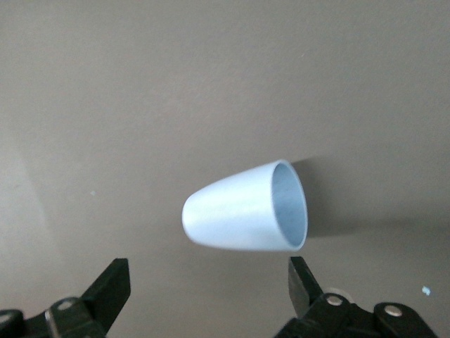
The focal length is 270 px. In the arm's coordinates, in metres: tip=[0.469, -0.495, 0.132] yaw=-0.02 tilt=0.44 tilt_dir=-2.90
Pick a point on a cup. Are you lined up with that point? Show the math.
Cup: at (252, 210)
Spot straight below the gripper: (248, 232)
Gap right in the picture ≈ 0.004 m
Gap up in the picture ≈ 0.019 m
Picture right, in the arm's axes = (cos(yaw), sin(yaw)) = (cos(-0.02), sin(-0.02)) = (1.000, -0.020)
Picture up, in the arm's axes = (-sin(yaw), cos(yaw)) = (0.020, 1.000)
Move = gap right × picture right + gap up × picture up = 0.004 × (1.000, -0.020) + 0.019 × (0.020, 1.000) = (0.004, 0.019) m
New position = tip + move = (0.469, -0.495) + (0.004, 0.019) = (0.473, -0.476) m
Distance to move = √(0.004² + 0.019²) = 0.019 m
Lined up (within 0.02 m)? 0.019 < 0.02, so yes
